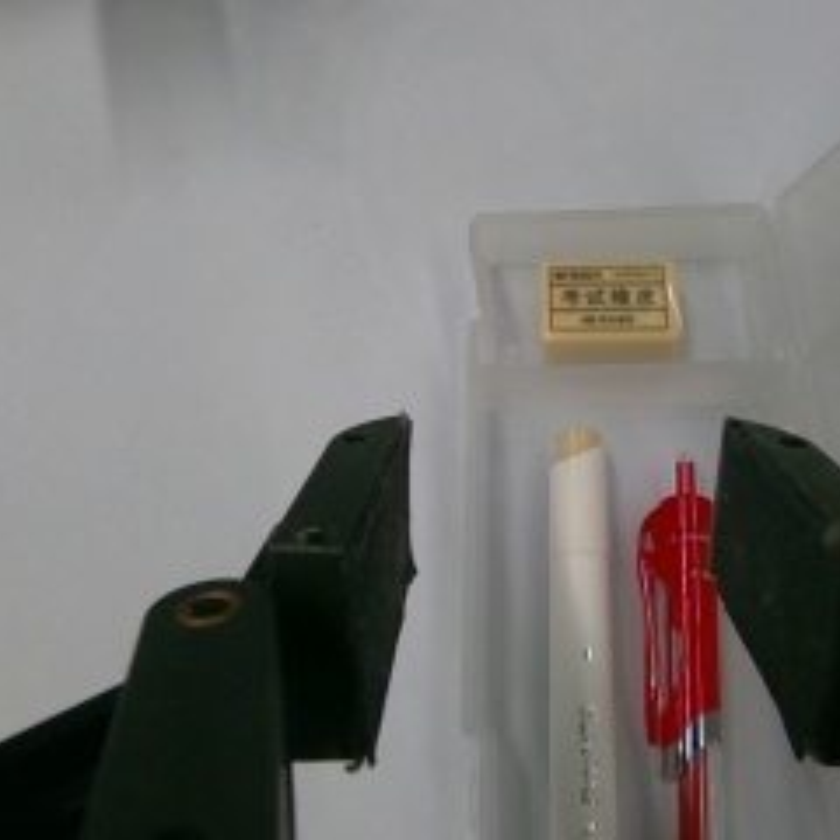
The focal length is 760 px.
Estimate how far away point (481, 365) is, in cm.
19.0
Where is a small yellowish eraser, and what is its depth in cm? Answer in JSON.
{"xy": [610, 302], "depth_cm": 17.9}
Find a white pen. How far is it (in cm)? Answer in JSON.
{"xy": [579, 663], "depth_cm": 15.2}
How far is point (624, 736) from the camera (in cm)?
15.4
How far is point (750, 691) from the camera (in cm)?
15.6
